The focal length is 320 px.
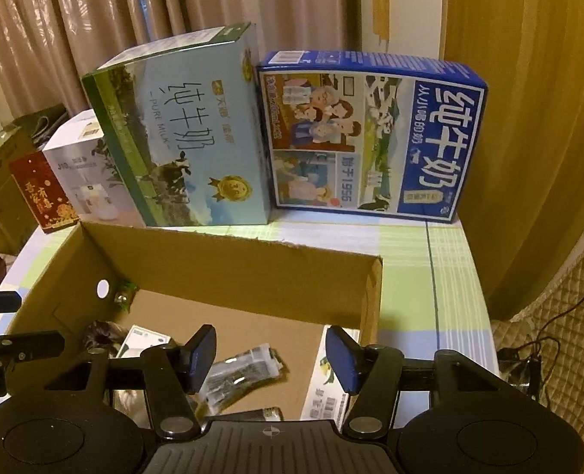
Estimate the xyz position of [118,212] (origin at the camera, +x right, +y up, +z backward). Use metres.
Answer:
(-0.278, 0.043, -0.465)

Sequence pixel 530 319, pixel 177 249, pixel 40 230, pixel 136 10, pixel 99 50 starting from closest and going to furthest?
pixel 177 249 < pixel 40 230 < pixel 530 319 < pixel 136 10 < pixel 99 50

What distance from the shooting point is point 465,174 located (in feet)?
1.278

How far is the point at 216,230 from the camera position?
0.473 m

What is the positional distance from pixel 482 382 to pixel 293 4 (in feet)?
4.266

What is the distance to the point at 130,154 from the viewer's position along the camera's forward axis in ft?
1.263

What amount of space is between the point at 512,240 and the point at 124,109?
769 millimetres

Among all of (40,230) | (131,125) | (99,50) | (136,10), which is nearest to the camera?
(131,125)

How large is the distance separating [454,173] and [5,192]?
1.341 metres

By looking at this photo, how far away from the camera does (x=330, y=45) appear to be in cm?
109.0

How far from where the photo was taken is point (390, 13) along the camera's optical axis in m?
0.589

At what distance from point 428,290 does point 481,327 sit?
0.281 ft

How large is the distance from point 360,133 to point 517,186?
0.372m

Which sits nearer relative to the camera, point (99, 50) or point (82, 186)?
point (82, 186)

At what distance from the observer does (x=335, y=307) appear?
0.317m

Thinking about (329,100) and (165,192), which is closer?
(329,100)

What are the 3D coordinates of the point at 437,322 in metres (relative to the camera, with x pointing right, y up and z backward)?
(0.175, -0.100, -0.347)

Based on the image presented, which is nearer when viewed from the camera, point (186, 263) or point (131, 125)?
point (186, 263)

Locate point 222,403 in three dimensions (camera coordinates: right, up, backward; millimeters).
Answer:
(-68, -167, -289)

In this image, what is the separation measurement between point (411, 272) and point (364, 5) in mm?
923

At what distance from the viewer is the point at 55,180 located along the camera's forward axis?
43.8 cm

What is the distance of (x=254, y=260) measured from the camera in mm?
292

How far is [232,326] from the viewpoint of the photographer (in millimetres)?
360
